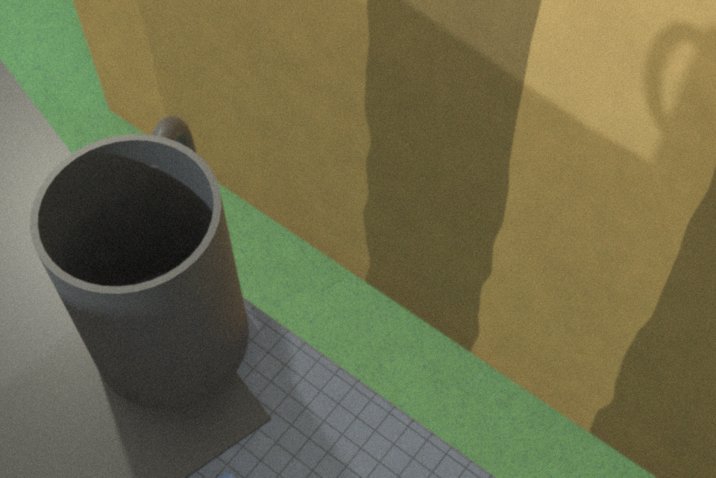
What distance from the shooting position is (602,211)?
88.0 cm

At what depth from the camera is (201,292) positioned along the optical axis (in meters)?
0.412

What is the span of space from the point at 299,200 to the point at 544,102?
0.484 m

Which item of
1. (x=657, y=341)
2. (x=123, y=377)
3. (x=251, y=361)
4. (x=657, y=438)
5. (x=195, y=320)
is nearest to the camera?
(x=195, y=320)

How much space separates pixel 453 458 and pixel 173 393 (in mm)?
128

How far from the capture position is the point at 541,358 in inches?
44.89

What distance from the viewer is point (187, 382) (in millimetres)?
460

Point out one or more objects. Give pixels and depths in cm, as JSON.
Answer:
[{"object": "mug", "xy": [139, 237], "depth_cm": 48.2}]

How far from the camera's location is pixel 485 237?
1.035 meters

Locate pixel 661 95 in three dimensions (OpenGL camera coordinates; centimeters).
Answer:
(21.5, 10.1, -73.9)

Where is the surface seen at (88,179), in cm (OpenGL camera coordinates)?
(-11.2, 2.5, -43.3)

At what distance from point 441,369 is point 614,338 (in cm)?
27.5

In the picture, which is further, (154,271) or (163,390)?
(154,271)

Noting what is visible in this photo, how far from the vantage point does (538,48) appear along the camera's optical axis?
2.579 ft

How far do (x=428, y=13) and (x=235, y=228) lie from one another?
56.9cm

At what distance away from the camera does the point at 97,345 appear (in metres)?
0.434

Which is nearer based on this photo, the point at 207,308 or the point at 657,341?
the point at 207,308

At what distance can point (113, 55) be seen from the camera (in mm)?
1306
